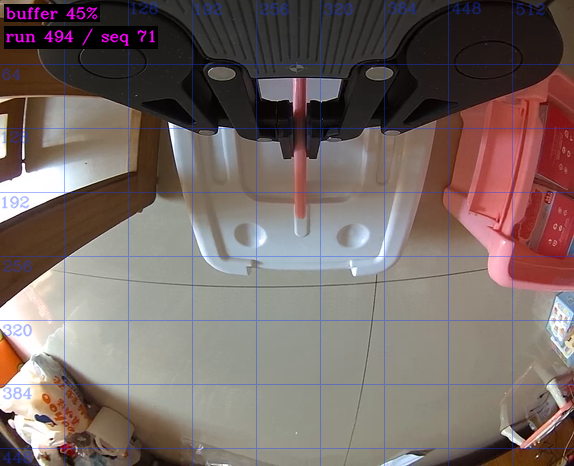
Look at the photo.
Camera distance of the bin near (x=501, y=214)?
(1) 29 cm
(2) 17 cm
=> 2
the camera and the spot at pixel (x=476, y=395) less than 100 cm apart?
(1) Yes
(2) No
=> 1
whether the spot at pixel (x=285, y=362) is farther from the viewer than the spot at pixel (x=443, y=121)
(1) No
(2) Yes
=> 2
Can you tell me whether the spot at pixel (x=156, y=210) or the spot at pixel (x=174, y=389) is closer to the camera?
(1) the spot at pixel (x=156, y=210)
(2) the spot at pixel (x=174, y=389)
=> 1
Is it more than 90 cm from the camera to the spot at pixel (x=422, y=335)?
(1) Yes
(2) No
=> 2
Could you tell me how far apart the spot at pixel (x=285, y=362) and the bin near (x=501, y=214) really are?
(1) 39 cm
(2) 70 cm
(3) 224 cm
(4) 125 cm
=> 1
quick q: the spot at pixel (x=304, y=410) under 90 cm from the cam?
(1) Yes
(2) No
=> 1
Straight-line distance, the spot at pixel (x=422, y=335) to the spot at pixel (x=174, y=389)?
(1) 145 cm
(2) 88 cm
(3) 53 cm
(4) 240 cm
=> 3
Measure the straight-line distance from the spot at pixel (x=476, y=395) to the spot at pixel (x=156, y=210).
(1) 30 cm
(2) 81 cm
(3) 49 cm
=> 2
